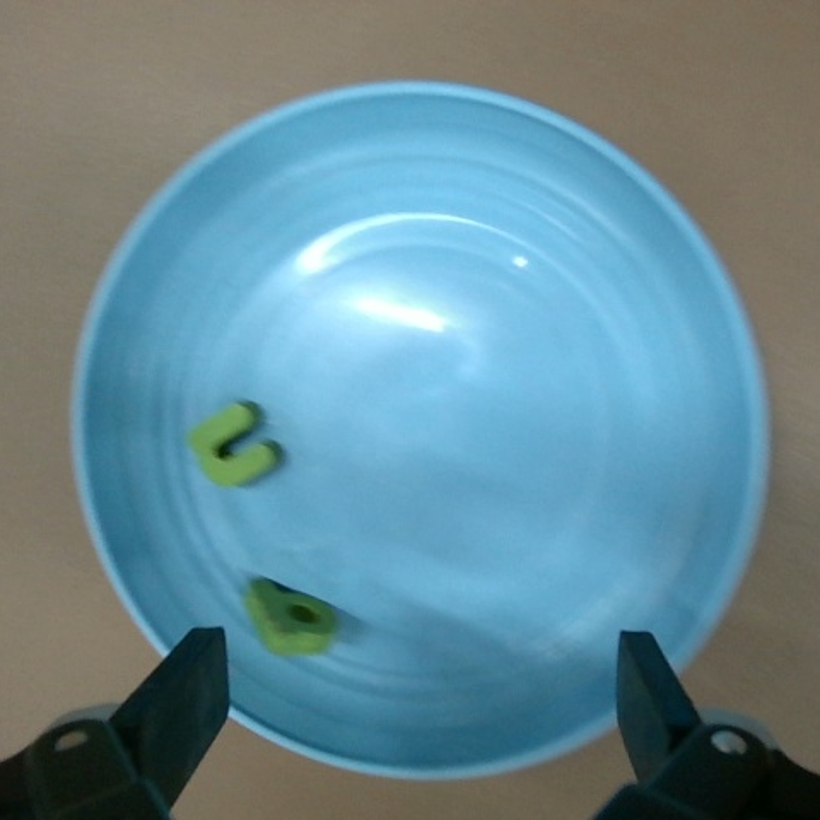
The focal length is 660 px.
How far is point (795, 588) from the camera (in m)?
0.21
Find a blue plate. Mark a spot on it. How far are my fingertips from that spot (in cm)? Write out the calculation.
Where the fingertips would meet: at (421, 667), depth: about 16.4 cm
Blue plate: at (474, 427), depth: about 20.5 cm
Ahead = object depth - fingertip depth = 20.5 - 16.4 = 4.1 cm
Right of the fingertips: about 1.4 cm
Down from the fingertips: about -5.9 cm
Distance = sqrt(ahead^2 + right^2 + down^2) = sqrt(4.1^2 + 1.4^2 + (-5.9)^2) = 7.3 cm
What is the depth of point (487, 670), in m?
0.21
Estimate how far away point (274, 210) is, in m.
0.20
